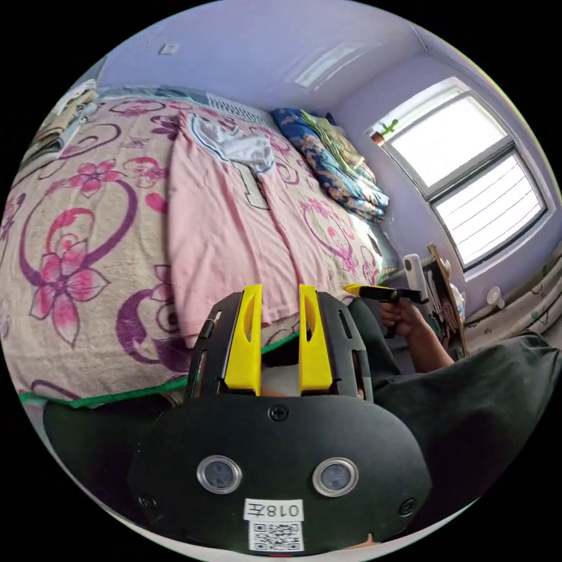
If you measured from the camera, how much farther would pixel <231, 232> be than pixel <179, 310>?
0.105 metres
How far apart, point to point, are pixel <346, 239> and pixel <412, 174>?
1.160 metres
Find which of pixel <412, 174> and pixel <346, 239> lies farther from the camera.
pixel <412, 174>
Estimate the distance between the camera and pixel <158, 208>.
0.220 metres
Tell me which of pixel <370, 257> and pixel <250, 236> sits nearer to the lens.
pixel <250, 236>
Distance, pixel <231, 232> to pixel <158, 208>?
0.145 metres
